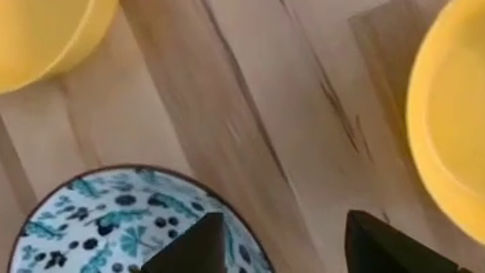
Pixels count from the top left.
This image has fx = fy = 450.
How far does the TCP still need to travel forward to reach the level of the white blue-green-patterned ceramic mini bowl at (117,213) in cm? Use a full sentence.
Counting only the direction the gripper points, the white blue-green-patterned ceramic mini bowl is ahead of the jaw tips by 9.8 cm.
Sideways adjustment for the white blue-green-patterned ceramic mini bowl in cm? Use a full sentence.
Laterally, the white blue-green-patterned ceramic mini bowl lies away from the gripper tips by 7.5 cm to the left.
